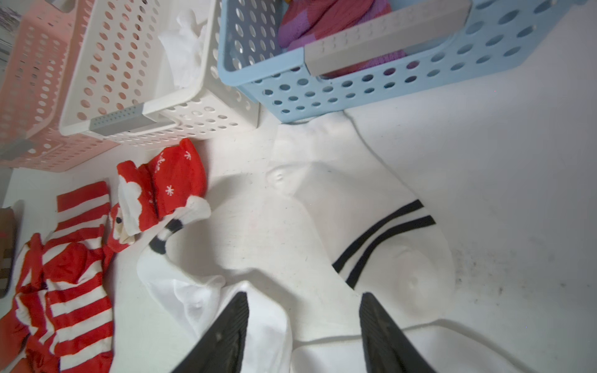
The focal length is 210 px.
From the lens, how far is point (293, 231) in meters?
0.191

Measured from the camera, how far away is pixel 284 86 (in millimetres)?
154

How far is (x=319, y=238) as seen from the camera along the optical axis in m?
0.180

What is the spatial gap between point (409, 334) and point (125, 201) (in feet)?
1.025

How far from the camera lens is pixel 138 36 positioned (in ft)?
0.982

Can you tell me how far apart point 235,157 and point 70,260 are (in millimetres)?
250

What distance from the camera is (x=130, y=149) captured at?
12.40 inches

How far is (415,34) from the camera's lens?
10.3 centimetres

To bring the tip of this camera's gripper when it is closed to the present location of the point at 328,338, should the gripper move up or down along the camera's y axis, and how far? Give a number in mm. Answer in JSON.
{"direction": "down", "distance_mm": 61}

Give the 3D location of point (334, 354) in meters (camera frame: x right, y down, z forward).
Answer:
(0.025, 0.118, 0.156)

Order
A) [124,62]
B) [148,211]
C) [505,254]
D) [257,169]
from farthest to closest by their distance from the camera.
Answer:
[124,62] > [148,211] > [257,169] > [505,254]

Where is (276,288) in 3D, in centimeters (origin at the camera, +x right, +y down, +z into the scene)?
(-2.1, 8.6, 18.6)

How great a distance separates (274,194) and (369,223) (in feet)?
0.298

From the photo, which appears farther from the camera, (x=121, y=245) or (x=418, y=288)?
(x=121, y=245)

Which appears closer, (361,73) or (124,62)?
(361,73)

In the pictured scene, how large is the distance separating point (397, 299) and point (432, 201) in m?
0.071

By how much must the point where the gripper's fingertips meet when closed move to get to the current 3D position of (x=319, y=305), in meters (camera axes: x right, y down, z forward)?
(0.015, 0.040, 0.074)

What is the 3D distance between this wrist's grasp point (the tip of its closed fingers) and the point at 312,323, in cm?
9.1

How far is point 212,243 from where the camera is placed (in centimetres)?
22.3

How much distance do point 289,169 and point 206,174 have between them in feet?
0.366

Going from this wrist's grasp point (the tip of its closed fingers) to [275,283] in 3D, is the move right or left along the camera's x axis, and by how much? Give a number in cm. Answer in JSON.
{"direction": "left", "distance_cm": 2.3}

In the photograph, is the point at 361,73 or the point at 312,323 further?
the point at 312,323

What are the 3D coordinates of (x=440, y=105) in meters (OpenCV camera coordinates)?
(0.110, -0.058, 0.164)

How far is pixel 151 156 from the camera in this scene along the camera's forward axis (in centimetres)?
29.1

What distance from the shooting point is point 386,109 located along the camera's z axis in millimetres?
180

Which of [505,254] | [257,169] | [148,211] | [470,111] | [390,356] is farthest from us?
[148,211]

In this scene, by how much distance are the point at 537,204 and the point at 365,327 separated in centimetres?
13.8
